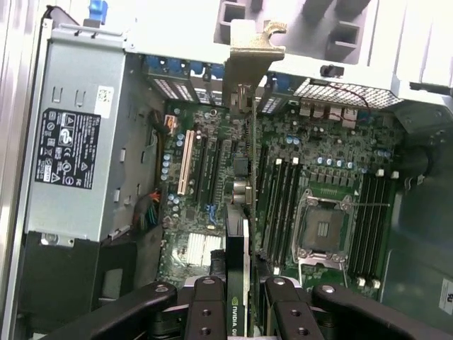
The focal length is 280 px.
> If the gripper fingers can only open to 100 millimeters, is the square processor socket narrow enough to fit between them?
Yes
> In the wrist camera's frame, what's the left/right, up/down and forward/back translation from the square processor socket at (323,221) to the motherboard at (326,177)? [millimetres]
Right 4 millimeters, up 60 millimeters, back 3 millimeters
